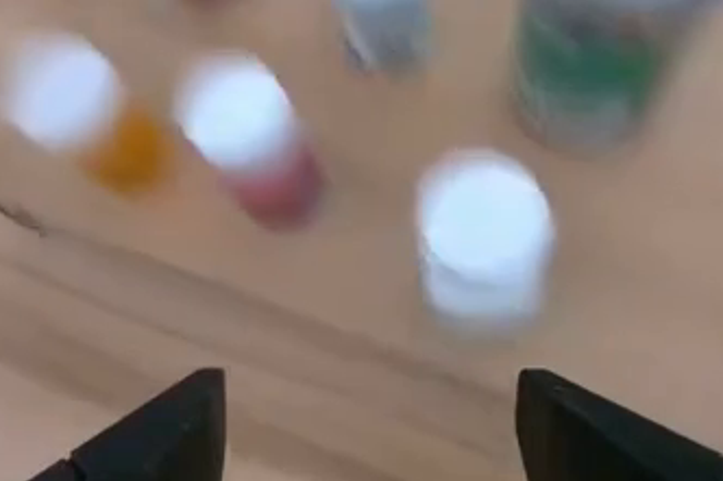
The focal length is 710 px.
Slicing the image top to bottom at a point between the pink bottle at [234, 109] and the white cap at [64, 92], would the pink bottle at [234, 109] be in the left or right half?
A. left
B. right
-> B
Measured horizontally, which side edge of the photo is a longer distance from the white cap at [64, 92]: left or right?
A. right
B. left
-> A
